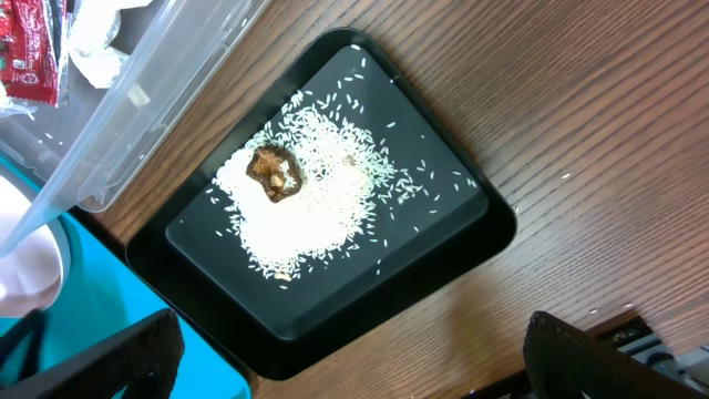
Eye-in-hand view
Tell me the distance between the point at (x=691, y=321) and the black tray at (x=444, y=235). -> 8.7 inches.
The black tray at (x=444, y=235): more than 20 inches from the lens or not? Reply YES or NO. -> NO.
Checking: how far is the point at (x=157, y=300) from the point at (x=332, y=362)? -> 7.5 inches.
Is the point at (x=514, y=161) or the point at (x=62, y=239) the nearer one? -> The point at (x=514, y=161).
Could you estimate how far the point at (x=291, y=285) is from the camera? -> 13.2 inches.
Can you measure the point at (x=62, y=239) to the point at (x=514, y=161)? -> 16.3 inches.
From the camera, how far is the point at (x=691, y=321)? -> 11.7 inches.
